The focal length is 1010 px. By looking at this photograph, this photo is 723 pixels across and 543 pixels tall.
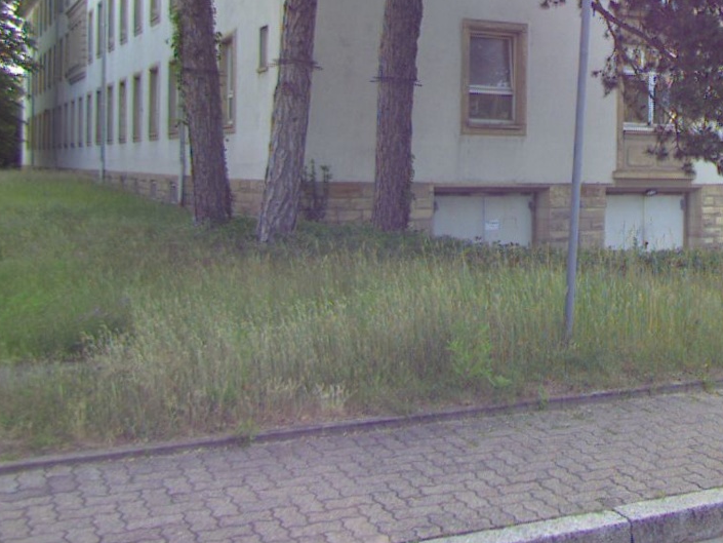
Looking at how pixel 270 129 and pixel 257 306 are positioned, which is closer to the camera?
pixel 257 306

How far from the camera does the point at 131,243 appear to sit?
13278 millimetres

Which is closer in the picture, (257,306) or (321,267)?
(257,306)

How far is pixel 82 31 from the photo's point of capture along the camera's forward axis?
45928 mm

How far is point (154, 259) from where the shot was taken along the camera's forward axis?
11954 millimetres

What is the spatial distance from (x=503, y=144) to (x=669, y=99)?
296 inches

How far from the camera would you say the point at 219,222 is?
47.3 ft

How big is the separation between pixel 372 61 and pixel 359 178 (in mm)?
4295

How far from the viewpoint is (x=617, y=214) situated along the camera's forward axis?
73.9ft

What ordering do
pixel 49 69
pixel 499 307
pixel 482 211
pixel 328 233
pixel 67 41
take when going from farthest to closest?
1. pixel 49 69
2. pixel 67 41
3. pixel 482 211
4. pixel 328 233
5. pixel 499 307

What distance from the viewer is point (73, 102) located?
49.4 m

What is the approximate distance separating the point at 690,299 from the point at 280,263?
14.7 ft

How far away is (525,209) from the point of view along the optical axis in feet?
70.8

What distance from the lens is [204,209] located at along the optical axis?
1569cm

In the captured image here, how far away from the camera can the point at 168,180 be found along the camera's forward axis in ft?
97.6

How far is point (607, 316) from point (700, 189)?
16.8 metres

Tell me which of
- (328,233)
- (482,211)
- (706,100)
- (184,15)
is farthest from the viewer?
(482,211)

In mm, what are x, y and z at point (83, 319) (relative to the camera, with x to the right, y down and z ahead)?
(-1855, 290, 7319)

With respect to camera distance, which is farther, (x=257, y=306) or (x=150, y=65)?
(x=150, y=65)

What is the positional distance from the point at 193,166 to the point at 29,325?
824 cm

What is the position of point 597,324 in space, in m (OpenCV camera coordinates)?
(1.66, 0.36, 7.01)

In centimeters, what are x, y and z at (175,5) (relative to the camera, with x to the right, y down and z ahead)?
(-271, -379, 1522)

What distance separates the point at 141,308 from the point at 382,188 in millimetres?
8557
